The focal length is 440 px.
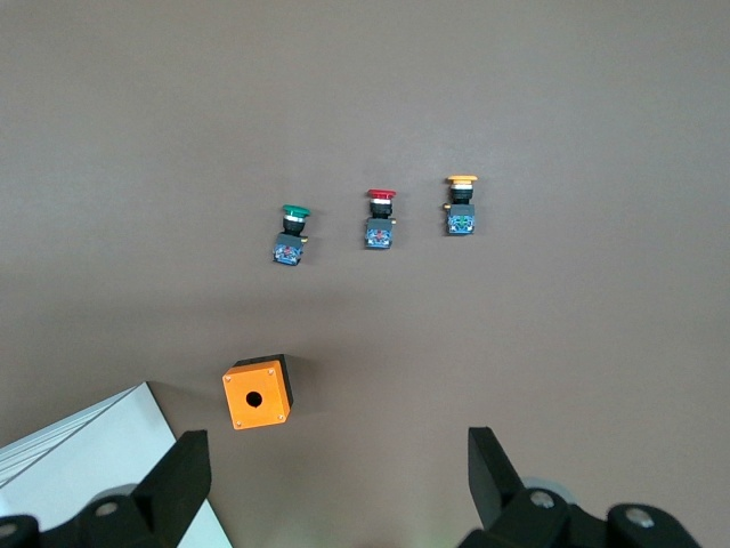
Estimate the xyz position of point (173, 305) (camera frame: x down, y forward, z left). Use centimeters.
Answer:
(4.3, 63.6, 28.0)

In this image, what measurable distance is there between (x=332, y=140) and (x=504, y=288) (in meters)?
0.32

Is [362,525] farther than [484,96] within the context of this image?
Yes

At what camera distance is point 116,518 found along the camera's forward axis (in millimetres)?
100

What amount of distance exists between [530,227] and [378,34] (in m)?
0.33

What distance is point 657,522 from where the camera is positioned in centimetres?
9.3

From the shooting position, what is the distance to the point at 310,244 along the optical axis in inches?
24.42

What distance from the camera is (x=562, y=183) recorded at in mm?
602

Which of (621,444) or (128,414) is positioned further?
(621,444)

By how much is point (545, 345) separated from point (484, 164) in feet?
0.89

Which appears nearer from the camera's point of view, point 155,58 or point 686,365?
point 155,58

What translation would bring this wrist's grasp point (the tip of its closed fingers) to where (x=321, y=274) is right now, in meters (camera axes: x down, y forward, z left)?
(-0.061, 0.462, 0.055)

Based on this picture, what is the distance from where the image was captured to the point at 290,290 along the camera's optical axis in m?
0.63

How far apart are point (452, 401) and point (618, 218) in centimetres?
34.8

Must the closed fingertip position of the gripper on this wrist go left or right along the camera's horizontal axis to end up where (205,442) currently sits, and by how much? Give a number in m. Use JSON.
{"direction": "left", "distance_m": 0.049}

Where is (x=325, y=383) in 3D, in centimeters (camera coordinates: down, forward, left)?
(15.7, 64.7, 6.2)

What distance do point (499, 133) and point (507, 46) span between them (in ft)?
0.37

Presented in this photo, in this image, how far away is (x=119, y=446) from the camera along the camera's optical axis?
1.757 feet

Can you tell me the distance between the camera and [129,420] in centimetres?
57.4

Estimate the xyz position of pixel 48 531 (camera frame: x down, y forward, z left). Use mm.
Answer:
(61, 104, 76)

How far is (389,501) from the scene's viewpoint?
672mm

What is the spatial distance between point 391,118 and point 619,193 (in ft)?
1.08

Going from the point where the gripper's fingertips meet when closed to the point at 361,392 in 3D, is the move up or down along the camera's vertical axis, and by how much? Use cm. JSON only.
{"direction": "down", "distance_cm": 11.1}

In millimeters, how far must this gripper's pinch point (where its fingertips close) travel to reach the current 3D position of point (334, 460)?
547

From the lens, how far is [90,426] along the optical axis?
1.659 ft
